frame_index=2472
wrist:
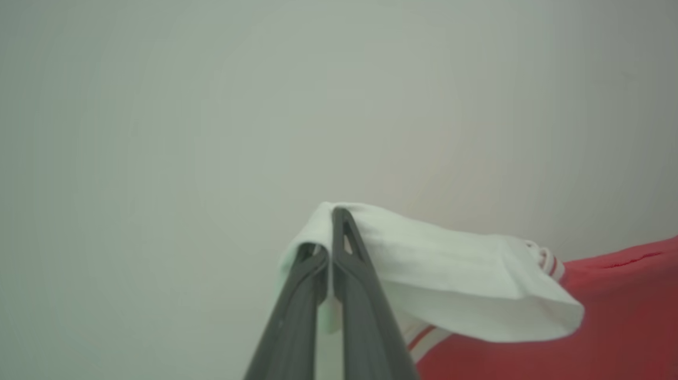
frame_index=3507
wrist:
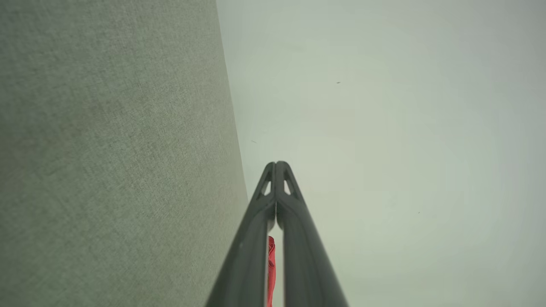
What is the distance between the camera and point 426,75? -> That's 44.3 centimetres.
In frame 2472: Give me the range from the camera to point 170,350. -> 34.9 centimetres from the camera.
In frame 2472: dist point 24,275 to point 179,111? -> Looks like 28.3 centimetres.
